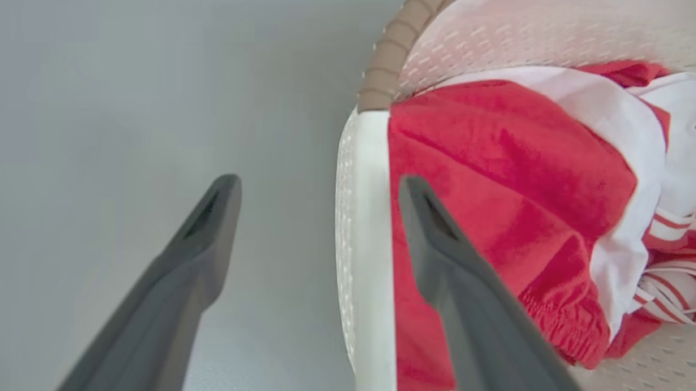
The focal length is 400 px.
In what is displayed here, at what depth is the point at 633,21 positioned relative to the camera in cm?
18.4

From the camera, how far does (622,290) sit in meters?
0.22

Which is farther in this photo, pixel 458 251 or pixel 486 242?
pixel 486 242

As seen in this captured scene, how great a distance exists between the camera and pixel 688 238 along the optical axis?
0.26m

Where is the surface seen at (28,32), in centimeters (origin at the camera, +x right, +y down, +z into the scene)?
(-20.2, -10.3, 22.1)

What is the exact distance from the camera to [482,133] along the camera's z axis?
0.18 meters

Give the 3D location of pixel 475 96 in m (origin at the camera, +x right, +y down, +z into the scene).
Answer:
(0.062, -0.049, 0.199)

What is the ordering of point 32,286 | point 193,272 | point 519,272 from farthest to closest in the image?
1. point 32,286
2. point 519,272
3. point 193,272

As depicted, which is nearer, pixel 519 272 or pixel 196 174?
pixel 519 272

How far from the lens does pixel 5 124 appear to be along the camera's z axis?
0.731 feet

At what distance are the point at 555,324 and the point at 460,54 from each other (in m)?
0.13

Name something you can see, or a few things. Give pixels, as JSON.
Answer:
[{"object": "white handle", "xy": [374, 292]}]

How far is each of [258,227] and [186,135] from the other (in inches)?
3.00

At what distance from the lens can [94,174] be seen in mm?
235

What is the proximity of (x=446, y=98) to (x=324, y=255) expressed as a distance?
0.433ft

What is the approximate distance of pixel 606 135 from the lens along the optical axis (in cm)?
19.2

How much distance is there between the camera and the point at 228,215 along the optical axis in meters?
0.09

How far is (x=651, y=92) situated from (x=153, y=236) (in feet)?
1.00
